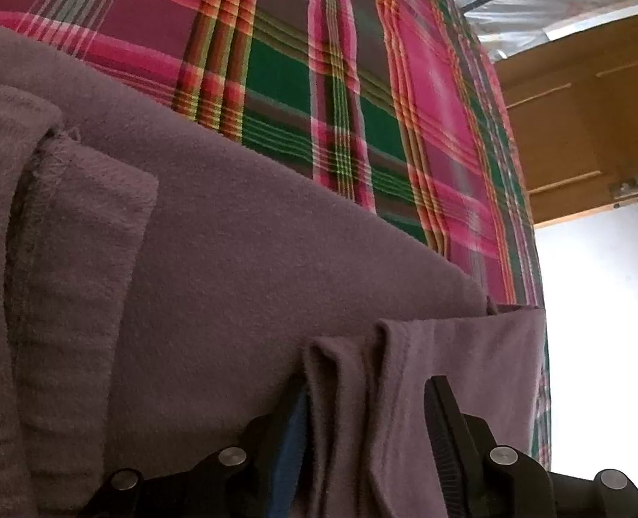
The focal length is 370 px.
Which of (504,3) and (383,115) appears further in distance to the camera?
(504,3)

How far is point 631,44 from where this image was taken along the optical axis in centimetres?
102.0

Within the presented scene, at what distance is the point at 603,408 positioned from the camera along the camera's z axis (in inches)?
40.67

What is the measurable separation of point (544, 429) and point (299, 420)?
1.095 feet

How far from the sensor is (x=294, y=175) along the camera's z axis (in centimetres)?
12.5

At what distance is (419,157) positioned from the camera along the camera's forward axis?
0.23 meters

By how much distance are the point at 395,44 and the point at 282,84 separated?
15.4cm

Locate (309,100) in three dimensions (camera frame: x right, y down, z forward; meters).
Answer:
(-0.007, -0.078, 0.170)

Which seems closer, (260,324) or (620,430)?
(260,324)

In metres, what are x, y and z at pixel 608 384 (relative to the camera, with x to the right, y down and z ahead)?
(1.093, 0.468, 1.041)

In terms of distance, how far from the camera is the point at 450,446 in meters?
0.08

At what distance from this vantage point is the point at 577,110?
1185 millimetres

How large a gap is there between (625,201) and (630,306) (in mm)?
413

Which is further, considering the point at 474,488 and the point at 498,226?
the point at 498,226

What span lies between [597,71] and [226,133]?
5.847 feet

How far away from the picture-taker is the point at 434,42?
1.084ft

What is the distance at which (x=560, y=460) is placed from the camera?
3.642 ft
